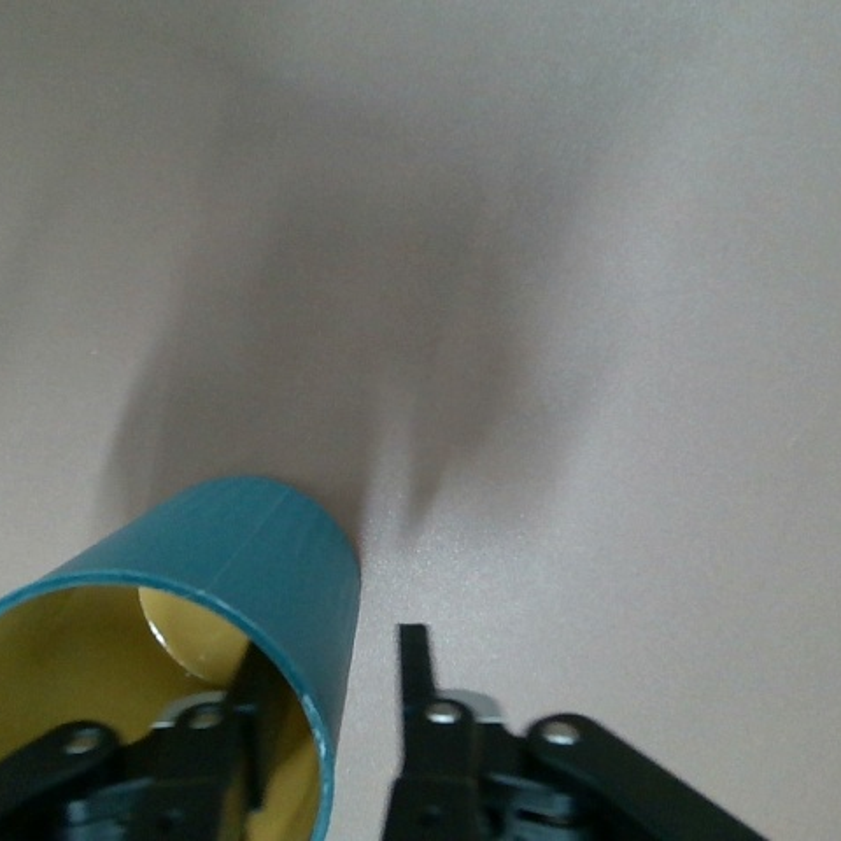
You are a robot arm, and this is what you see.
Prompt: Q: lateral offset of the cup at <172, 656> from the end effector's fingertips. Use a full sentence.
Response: The TCP must translate sideways to align with the cup at <172, 656>, by 5.5 centimeters left.

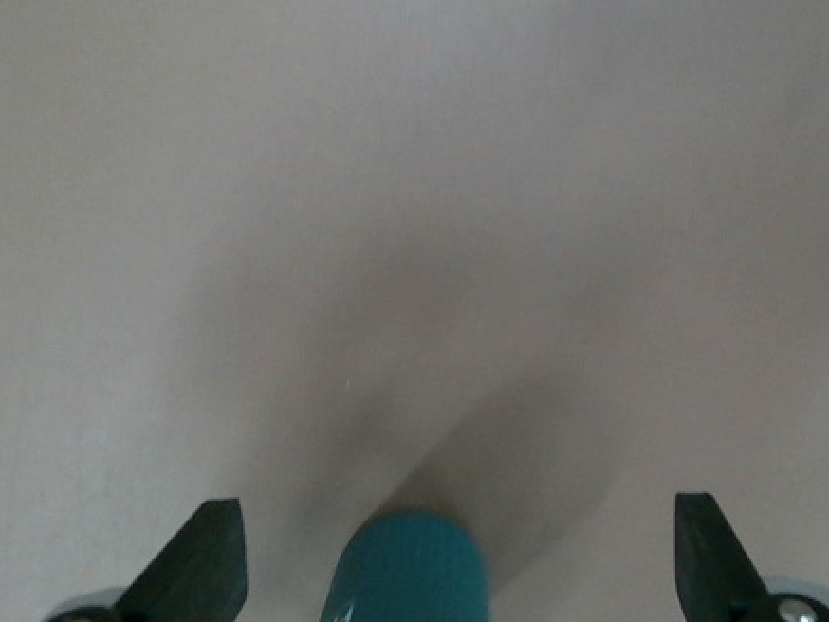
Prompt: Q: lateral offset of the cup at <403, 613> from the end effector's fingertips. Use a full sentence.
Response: The TCP must translate sideways to align with the cup at <403, 613>, by 2.8 centimeters left.

